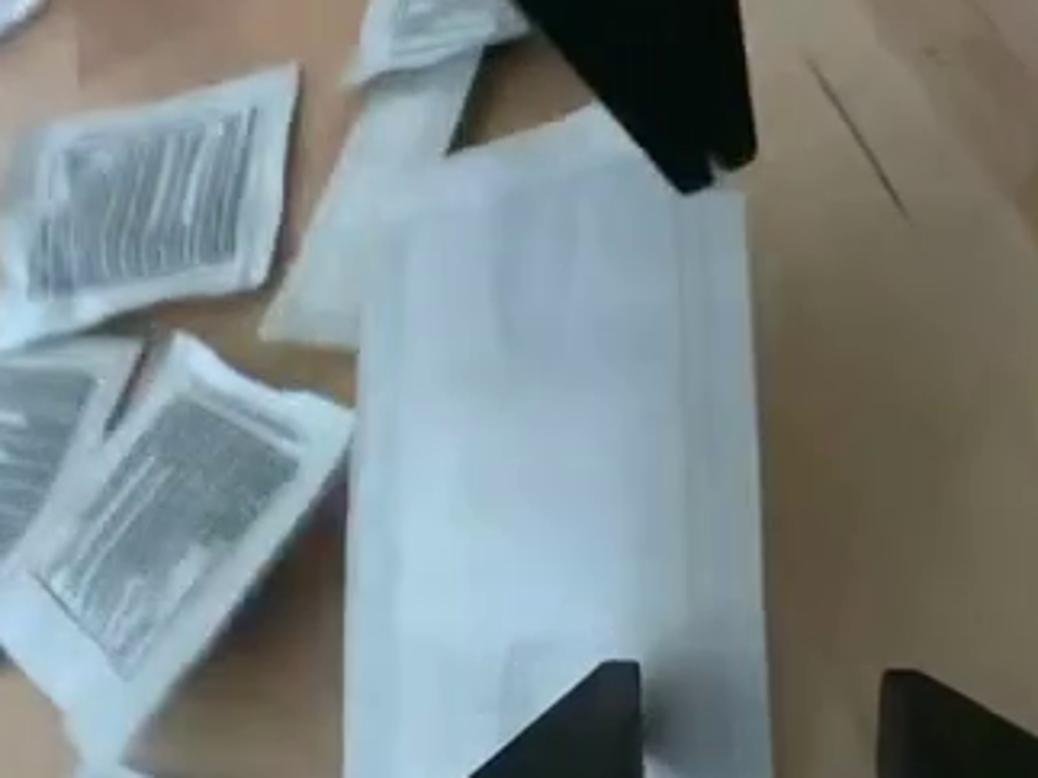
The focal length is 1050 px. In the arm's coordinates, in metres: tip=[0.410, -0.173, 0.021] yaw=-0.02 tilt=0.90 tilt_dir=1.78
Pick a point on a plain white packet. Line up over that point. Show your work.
Plain white packet: at (557, 493)
Spot straight below the gripper: (777, 716)
Offset right in the image ≈ -0.024 m
Offset up in the image ≈ 0.028 m
Image right, in the arm's axes = (cos(yaw), sin(yaw)) = (cos(-0.02), sin(-0.02)) = (1.000, -0.020)
Image up, in the arm's axes = (-sin(yaw), cos(yaw)) = (0.020, 1.000)
Move = offset right · image right + offset up · image up = -0.024 · (1.000, -0.020) + 0.028 · (0.020, 1.000) = (-0.023, 0.028) m
Target = tip + move = (0.410, -0.173) + (-0.023, 0.028) = (0.387, -0.145) m
Distance to move = √((-0.023)² + 0.028²) = 0.036 m
Lined up to begin with (within 0.02 m)? 0.036 ≥ 0.02, so no
